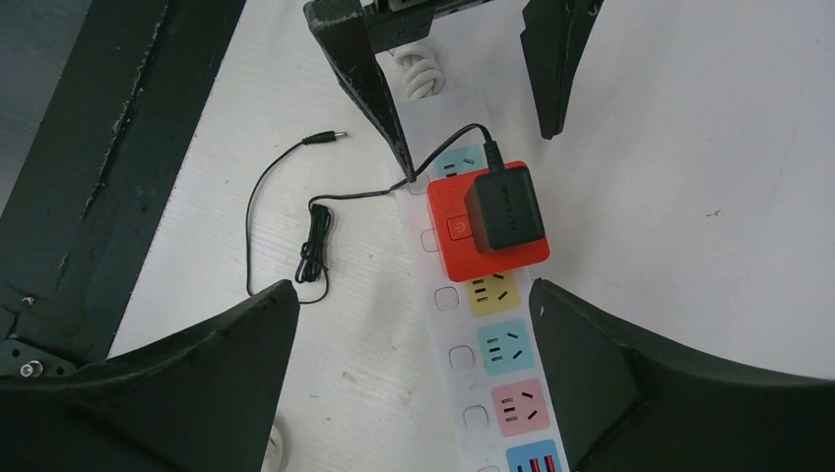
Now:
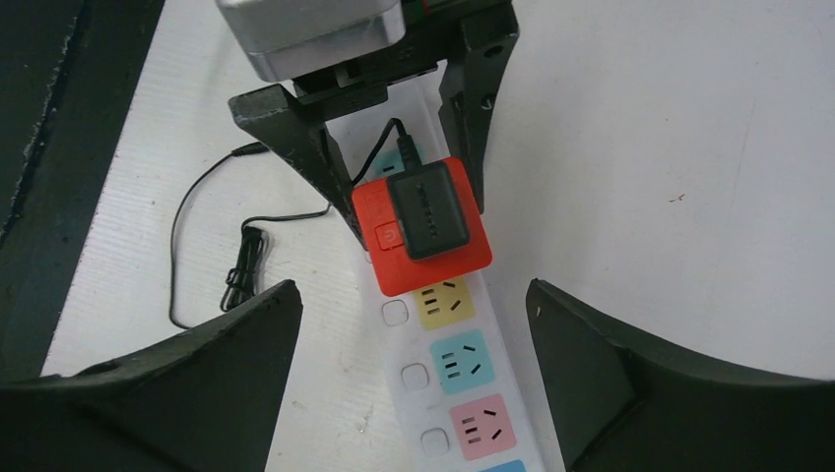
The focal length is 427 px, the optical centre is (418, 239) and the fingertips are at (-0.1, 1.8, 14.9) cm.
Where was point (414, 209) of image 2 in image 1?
[495, 206]
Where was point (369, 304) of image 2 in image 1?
[422, 289]
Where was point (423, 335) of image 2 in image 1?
[471, 321]
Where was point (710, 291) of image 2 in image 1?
[737, 300]
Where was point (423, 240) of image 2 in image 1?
[501, 233]
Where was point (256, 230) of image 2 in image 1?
[323, 207]
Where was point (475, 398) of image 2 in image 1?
[514, 381]
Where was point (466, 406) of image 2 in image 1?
[506, 387]
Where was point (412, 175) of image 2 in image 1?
[496, 176]
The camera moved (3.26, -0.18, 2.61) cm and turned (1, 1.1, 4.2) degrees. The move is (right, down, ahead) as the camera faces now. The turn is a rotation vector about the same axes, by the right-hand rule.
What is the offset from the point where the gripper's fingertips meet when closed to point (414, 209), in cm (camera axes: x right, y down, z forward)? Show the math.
Same point in image 1: (495, 206)
Lens distortion: small
Without the rotation = (495, 206) rotated by (-1, -1.1, -4.2) degrees = (484, 208)
Shift in x = 484 - 414 = 70 px
Pixels from centre = 484 - 418 = 66 px
Depth = (focal length · move right - pixels from centre · move ahead) / shift = (427 · 3.26 - 66 · 2.61) / 70 = (1392.02 - 172.26) / 70 = 1219.76 / 70 = 17.4 cm
Right of the camera = (x - centre x) · depth / focal length = (414 - 418) · 17.4 / 427 = -0.2 cm
Down from the camera = (y - centre y) · depth / focal length = (209 - 239) · 17.4 / 427 = -1.2 cm
Offset = (right, down, depth) - fingertips = (-0.2, -1.2, 17.4) - (-0.1, 1.8, 14.9) = (-0.1, -3.0, 2.5) cm
Would closing now pinch that exact spot? no
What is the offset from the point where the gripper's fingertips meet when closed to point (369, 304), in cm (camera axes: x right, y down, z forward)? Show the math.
Same point in image 1: (422, 289)
Lens distortion: small
Without the rotation = (422, 289) rotated by (-1, -1.1, -4.2) degrees = (418, 296)
Shift in x = 418 - 369 = 49 px
Pixels from centre = 418 - 418 = 0 px
Depth = (focal length · move right - pixels from centre · move ahead) / shift = (427 · 3.26 - 0 · 2.61) / 49 = (1392.02 - 0) / 49 = 1392.02 / 49 = 28.4 cm
Right of the camera = (x - centre x) · depth / focal length = (369 - 418) · 28.4 / 427 = -3.3 cm
Down from the camera = (y - centre y) · depth / focal length = (304 - 239) · 28.4 / 427 = 4.3 cm
Offset = (right, down, depth) - fingertips = (-3.3, 4.3, 28.4) - (-0.1, 1.8, 14.9) = (-3.2, 2.5, 13.5) cm
Would closing now pinch that exact spot? no
